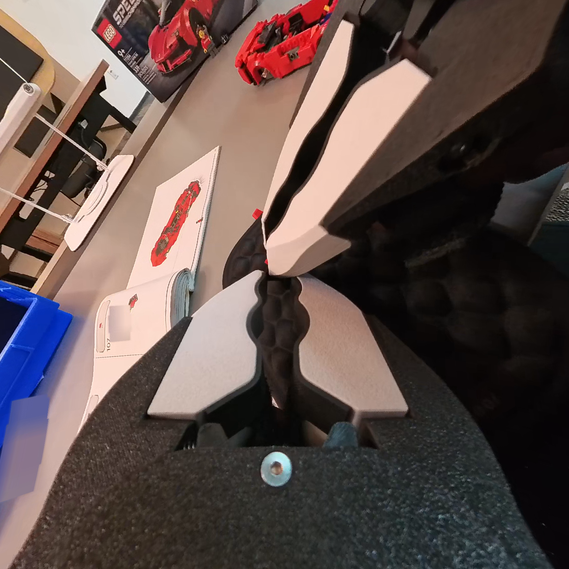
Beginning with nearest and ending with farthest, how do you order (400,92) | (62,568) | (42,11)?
(62,568), (400,92), (42,11)

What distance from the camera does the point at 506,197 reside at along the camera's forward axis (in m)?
0.12

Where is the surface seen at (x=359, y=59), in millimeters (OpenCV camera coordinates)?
(23, -71, 85)

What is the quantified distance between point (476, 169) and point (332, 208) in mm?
36

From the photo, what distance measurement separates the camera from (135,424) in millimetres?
60

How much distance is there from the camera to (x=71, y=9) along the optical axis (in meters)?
3.11

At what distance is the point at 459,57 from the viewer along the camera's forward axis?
50mm

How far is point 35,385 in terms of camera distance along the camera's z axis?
330 mm

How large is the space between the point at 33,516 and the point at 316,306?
348mm

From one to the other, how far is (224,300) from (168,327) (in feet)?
0.42

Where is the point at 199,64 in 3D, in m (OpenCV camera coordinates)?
(-0.166, -0.423, 0.504)

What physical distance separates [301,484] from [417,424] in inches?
1.25

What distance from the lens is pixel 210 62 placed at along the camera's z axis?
476mm

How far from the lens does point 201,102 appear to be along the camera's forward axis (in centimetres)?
41.9

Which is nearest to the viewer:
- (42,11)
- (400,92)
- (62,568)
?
(62,568)

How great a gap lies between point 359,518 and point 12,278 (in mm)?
2271

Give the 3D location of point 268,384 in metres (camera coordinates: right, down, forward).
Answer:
(-0.009, 0.053, 0.134)

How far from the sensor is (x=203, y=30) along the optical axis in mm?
446

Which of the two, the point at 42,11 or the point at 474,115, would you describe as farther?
the point at 42,11

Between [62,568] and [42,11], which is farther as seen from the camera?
[42,11]

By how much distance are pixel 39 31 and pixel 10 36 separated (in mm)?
4416

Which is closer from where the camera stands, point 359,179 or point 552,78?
point 552,78

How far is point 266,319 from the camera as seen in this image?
14.9 centimetres
